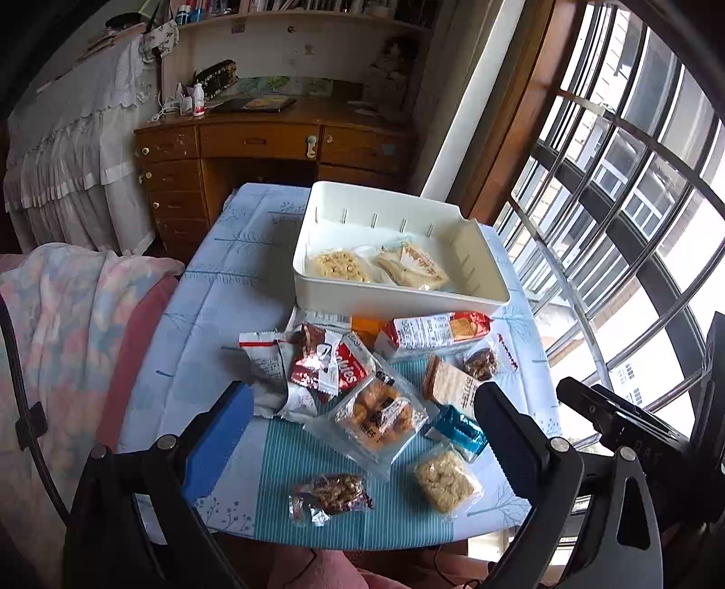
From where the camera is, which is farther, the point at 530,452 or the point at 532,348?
the point at 532,348

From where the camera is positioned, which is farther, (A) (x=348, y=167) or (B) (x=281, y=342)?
(A) (x=348, y=167)

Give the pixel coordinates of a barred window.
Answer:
[634,204]

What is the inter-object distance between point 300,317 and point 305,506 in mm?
239

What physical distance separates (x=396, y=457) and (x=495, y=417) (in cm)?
25.2

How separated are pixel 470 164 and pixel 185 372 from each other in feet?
2.948

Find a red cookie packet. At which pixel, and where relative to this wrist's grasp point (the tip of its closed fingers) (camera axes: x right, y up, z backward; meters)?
(350, 368), offset (-0.011, -0.035, -0.182)

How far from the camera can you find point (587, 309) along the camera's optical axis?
0.434m

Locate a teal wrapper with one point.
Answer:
(457, 431)

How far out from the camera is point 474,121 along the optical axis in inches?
24.23

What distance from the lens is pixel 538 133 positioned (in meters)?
0.544

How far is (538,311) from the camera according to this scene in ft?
1.954

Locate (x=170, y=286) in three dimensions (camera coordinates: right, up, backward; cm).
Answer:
(-50.8, 5.5, -61.8)

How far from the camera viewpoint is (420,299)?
1.170 feet

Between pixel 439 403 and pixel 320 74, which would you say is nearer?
pixel 439 403

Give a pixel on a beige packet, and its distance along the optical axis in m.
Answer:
[416,270], 0.453 m

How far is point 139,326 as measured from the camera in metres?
0.475

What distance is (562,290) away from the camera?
1.707 feet

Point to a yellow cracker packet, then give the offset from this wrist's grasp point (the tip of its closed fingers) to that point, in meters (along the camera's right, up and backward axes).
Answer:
(337,267), offset (-0.034, 0.095, -0.291)

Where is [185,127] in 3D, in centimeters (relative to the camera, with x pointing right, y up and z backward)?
(-68.0, 69.8, -75.0)

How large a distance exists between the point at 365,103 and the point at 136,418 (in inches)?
53.50

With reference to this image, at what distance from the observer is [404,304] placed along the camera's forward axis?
0.366 m

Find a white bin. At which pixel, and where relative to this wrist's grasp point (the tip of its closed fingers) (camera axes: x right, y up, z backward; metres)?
[398,300], offset (0.050, 0.043, -0.229)
